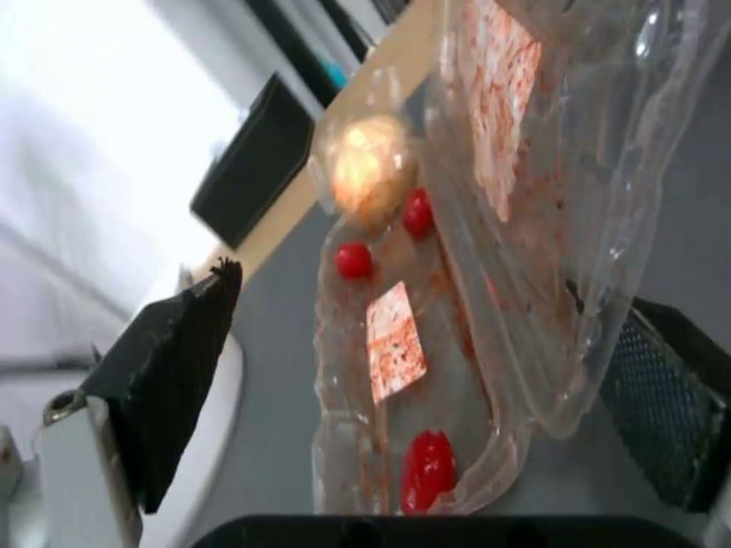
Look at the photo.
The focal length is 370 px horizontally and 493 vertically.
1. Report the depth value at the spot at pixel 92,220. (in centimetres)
About 76.8 cm from the camera.
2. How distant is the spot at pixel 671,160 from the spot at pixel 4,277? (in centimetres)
That's roughly 112.5 cm.
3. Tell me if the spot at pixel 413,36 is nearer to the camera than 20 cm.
No.
